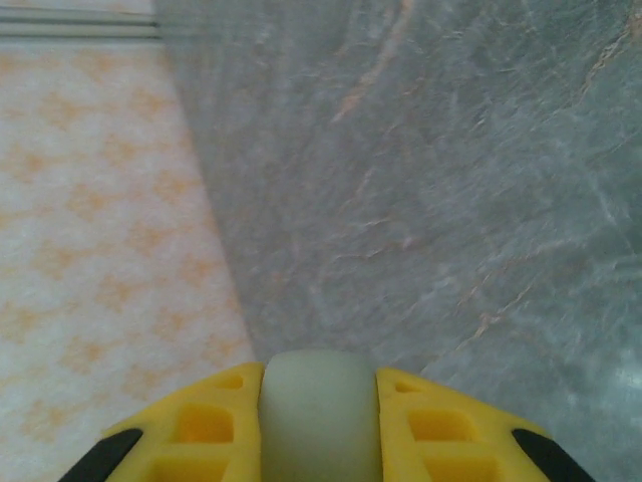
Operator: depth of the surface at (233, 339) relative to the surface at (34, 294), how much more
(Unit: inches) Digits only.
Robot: 5.3
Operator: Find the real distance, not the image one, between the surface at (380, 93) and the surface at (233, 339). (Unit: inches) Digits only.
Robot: 21.6
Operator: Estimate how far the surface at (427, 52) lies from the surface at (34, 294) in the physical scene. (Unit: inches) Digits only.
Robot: 23.6
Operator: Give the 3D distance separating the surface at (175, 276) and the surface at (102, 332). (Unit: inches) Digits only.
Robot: 5.2
